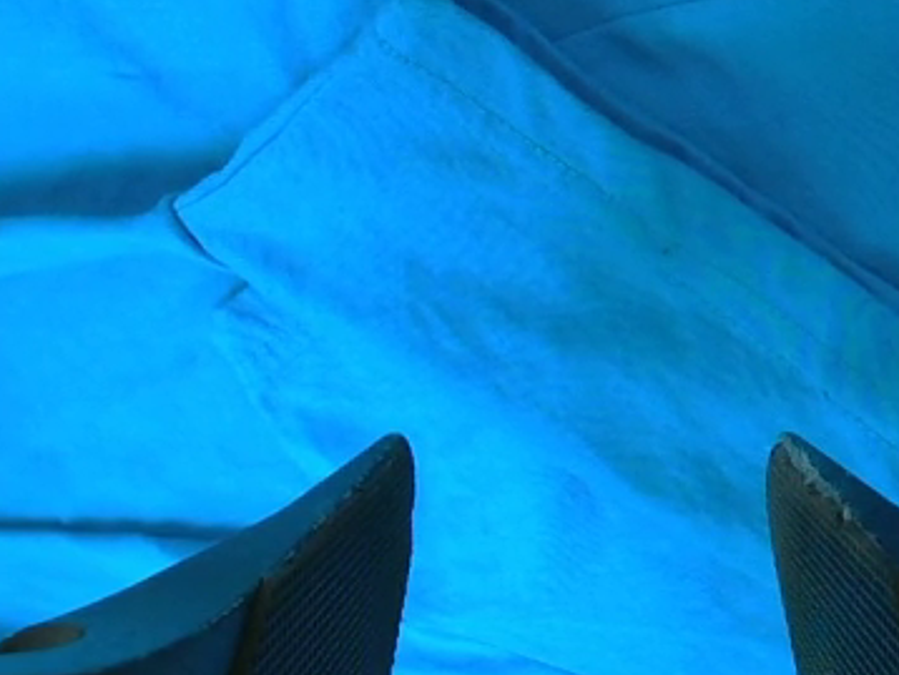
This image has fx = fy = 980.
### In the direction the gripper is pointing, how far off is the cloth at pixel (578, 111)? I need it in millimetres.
Around 45 mm.

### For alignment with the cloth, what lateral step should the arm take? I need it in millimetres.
Left: 2 mm.

